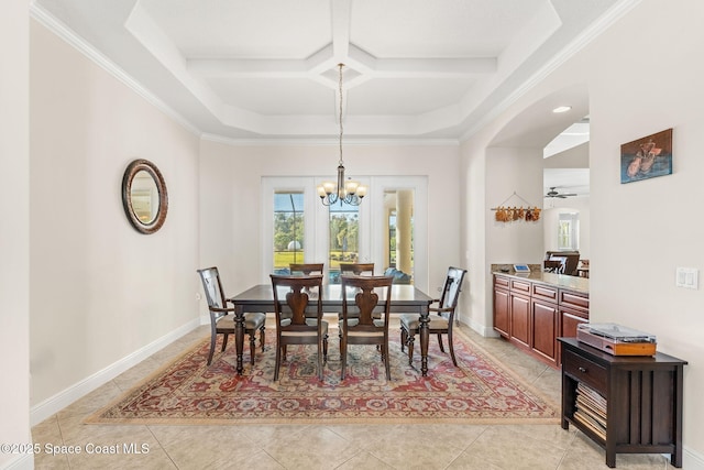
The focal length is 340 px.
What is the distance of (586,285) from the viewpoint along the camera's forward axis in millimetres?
3293

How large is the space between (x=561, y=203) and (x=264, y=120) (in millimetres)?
10437

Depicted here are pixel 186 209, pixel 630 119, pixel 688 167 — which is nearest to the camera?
pixel 688 167

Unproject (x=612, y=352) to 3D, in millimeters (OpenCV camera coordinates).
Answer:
(1521, 688, 2008)

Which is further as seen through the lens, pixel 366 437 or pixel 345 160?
pixel 345 160

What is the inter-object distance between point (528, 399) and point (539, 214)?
259 cm

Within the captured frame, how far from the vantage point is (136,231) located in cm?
360

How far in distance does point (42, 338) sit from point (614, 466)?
382 cm

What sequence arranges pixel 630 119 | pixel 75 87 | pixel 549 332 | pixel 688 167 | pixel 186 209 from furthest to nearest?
pixel 186 209 → pixel 549 332 → pixel 75 87 → pixel 630 119 → pixel 688 167

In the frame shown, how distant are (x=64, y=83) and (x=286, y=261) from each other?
11.9ft

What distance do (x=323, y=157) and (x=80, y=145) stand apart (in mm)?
3316

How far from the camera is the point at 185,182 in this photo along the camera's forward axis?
475 centimetres

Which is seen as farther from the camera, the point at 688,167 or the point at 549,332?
the point at 549,332

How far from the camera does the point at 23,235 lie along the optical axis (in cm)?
188

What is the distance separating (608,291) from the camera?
2.53 meters

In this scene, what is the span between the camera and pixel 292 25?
3.05 m

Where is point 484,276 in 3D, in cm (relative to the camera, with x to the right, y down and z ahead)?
(180, 57, 466)

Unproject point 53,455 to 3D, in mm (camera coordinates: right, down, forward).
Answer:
(-1803, 1328, 2074)

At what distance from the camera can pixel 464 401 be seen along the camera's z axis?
108 inches

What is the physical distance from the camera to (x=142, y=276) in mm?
3721

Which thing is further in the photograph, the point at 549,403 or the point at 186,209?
the point at 186,209

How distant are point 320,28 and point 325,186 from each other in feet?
5.00

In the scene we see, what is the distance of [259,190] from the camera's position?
5.60 m
